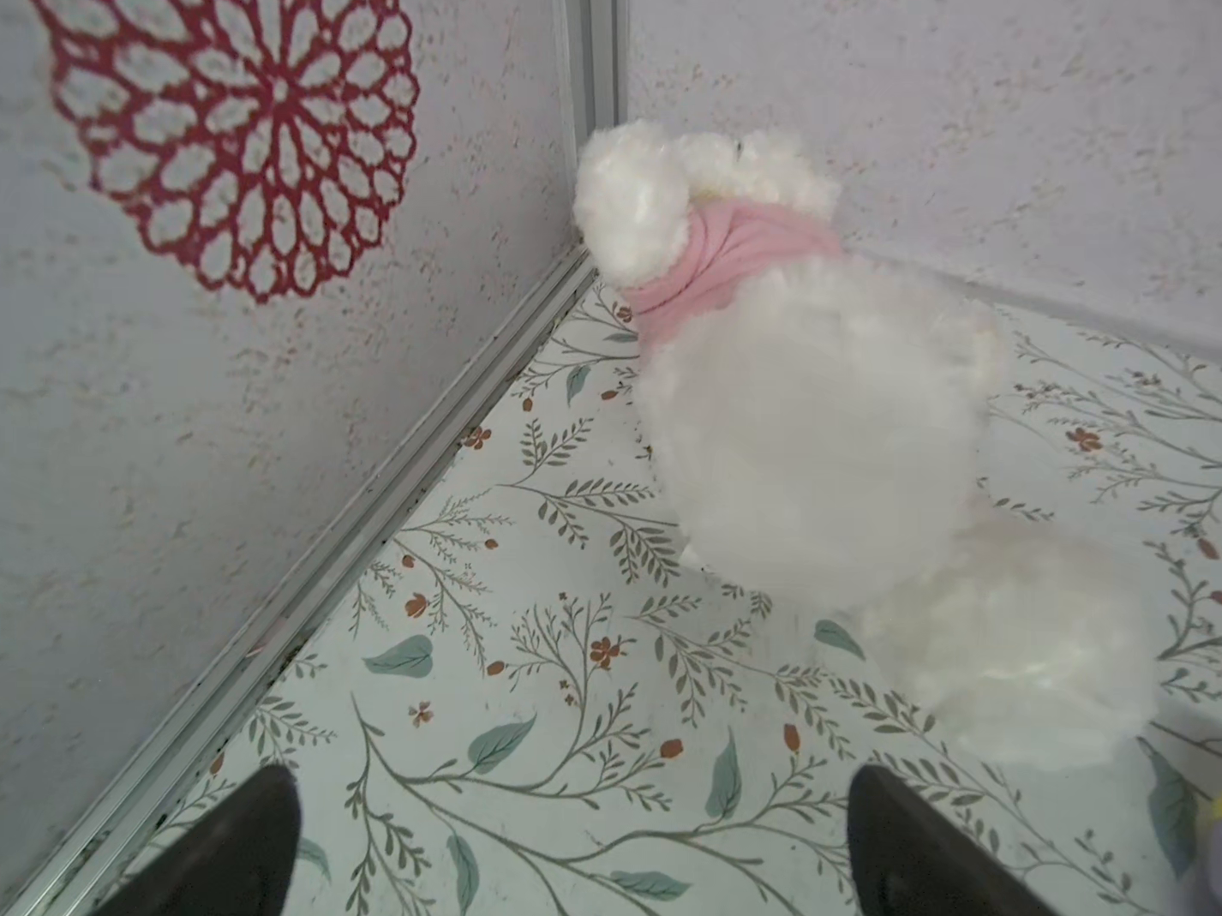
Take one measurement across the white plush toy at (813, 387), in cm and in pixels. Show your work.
Actual size ≈ 28.0 cm
Opposite edges: (684, 138), (1007, 761)
Size in the image = √((1007 − 684)² + (761 − 138)²) = 702 px
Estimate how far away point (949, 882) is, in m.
0.070
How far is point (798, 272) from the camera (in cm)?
12.1
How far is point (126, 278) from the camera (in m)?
0.226
